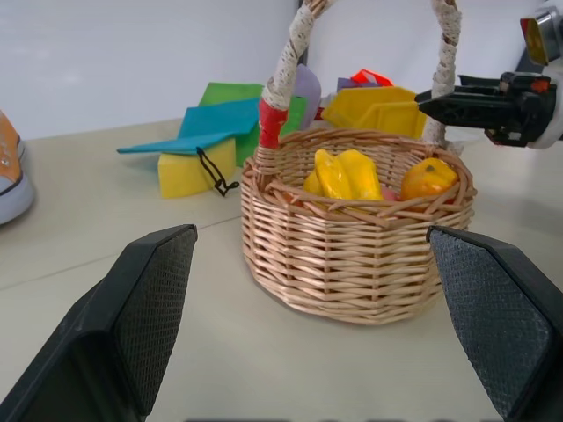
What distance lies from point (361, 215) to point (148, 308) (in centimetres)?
17.5

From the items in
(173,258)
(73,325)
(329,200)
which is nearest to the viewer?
(73,325)

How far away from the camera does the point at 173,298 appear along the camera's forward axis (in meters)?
0.08

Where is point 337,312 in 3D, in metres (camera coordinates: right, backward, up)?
(0.041, -0.258, -0.075)

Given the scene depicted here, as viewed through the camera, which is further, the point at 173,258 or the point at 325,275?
the point at 325,275

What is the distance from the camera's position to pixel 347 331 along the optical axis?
265 mm

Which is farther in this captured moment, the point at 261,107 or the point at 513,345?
the point at 261,107

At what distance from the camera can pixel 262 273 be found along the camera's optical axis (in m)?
0.29

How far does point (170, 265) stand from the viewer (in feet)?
0.27

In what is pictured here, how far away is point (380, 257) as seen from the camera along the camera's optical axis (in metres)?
0.23

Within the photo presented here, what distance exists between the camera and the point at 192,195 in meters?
0.44

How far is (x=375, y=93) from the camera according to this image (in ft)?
2.32

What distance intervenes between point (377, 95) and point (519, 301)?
2.339 feet

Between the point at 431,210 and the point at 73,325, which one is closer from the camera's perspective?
the point at 73,325

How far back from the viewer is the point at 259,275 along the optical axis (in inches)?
11.53

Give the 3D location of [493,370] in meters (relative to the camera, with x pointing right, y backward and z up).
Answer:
(0.044, -0.071, -0.033)

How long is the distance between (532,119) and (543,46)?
2.77 inches

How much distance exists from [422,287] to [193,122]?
463 millimetres

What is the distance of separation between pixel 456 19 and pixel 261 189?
0.661 feet

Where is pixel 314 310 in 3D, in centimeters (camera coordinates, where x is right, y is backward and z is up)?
(2.4, -26.5, -7.5)

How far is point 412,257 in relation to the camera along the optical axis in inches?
9.47

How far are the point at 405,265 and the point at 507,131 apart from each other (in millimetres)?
162

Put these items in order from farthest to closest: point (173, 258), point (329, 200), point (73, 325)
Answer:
point (329, 200), point (173, 258), point (73, 325)
